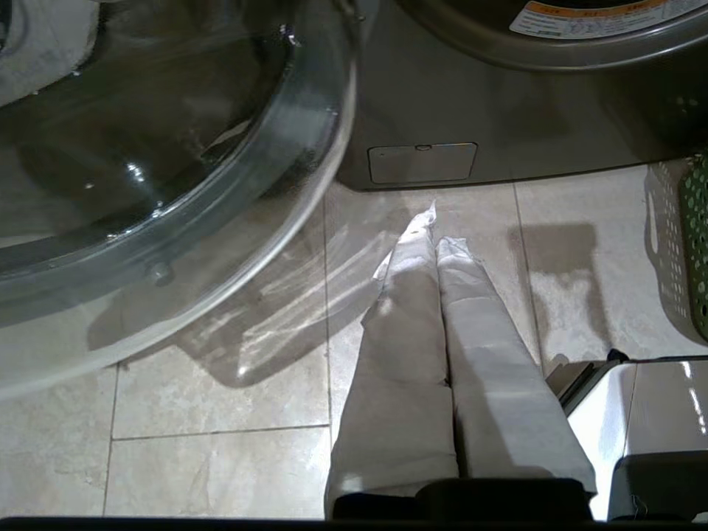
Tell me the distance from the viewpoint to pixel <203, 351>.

The z-distance from the camera to pixel <203, 351> is 764 mm.

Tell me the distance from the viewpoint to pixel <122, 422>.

The z-distance from the camera to pixel <122, 422> is 740 mm.

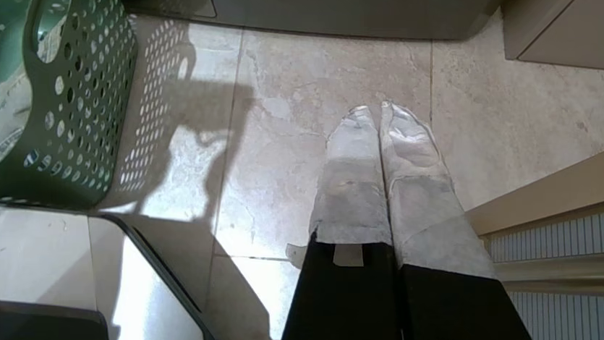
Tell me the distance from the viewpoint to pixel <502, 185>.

The z-distance from the camera to pixel <502, 185> is 750 mm.

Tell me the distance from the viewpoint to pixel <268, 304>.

The z-distance from the camera to pixel <268, 304> is 713 mm.

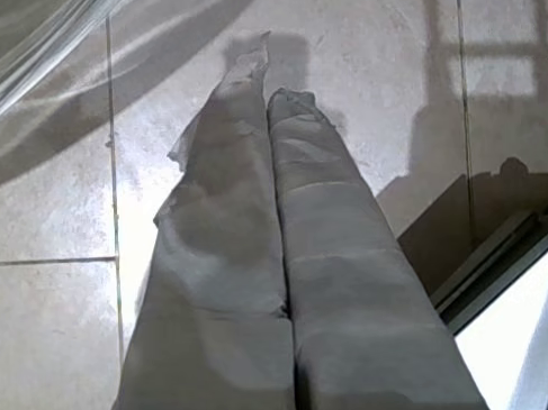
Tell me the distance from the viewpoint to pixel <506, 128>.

The z-distance from the camera to pixel <506, 128> is 701 mm.

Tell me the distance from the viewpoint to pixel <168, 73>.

The z-distance from the camera to pixel <168, 73> is 661 mm.

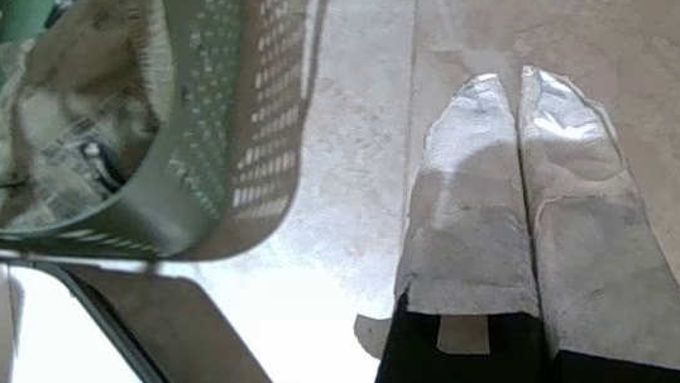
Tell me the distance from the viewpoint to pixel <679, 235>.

The z-distance from the camera to pixel <679, 235> is 733 mm.

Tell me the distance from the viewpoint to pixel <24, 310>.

The z-distance from the camera to pixel <24, 310> is 493 mm.

